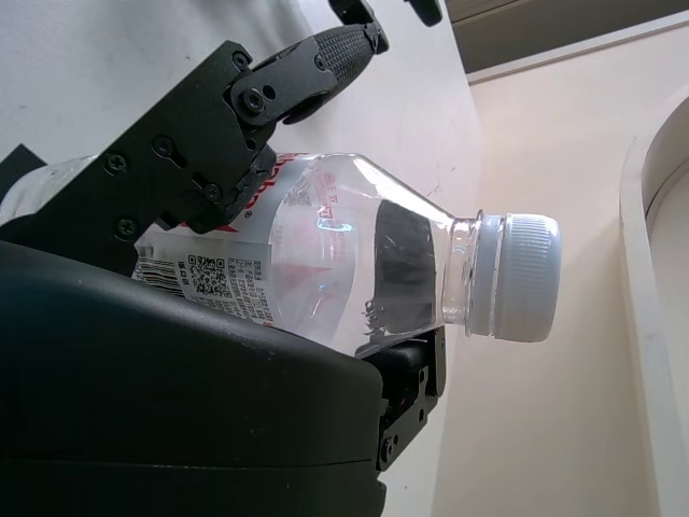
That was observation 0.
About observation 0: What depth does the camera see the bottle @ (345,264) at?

Close to 104 mm.

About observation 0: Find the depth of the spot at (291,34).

It's roughly 356 mm from the lens.

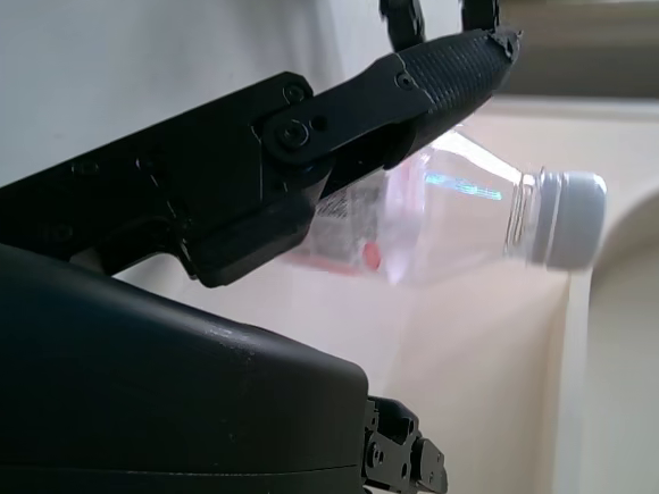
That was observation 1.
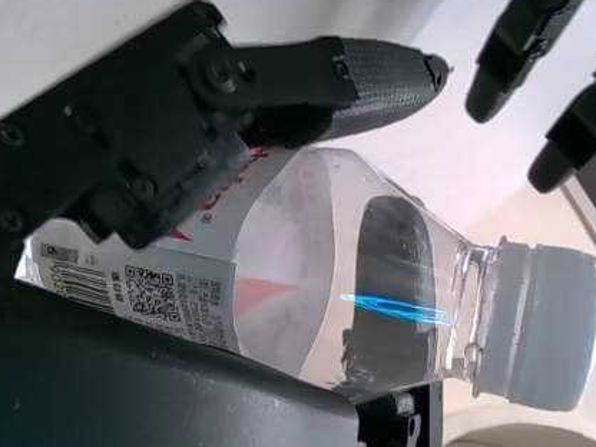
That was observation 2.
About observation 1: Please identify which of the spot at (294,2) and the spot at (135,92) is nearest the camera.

The spot at (135,92) sits closer.

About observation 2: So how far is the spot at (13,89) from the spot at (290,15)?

It's about 115 mm.

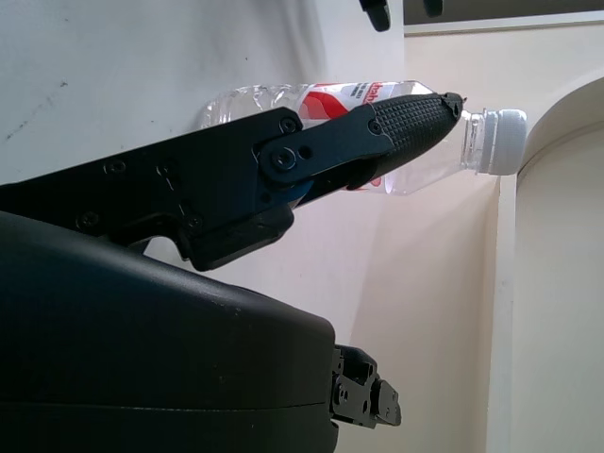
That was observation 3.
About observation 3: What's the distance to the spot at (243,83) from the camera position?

About 247 mm from the camera.

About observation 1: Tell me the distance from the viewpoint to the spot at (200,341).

About 61 mm.

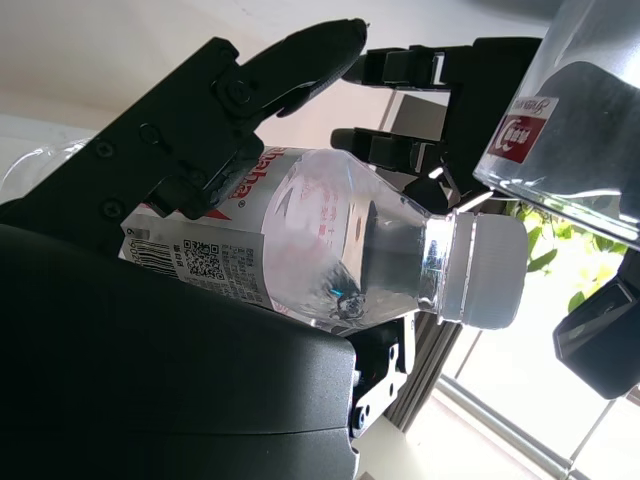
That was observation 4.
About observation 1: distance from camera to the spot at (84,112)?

It's about 153 mm away.

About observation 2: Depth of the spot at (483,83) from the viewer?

290 mm.

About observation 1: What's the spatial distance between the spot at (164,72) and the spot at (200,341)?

That's roughly 154 mm.

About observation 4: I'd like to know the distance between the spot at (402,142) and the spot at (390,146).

Estimated: 10 mm.

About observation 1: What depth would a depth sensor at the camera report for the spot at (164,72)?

Around 182 mm.

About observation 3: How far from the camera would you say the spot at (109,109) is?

Depth: 151 mm.

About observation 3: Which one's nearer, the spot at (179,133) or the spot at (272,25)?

Looks like the spot at (179,133).

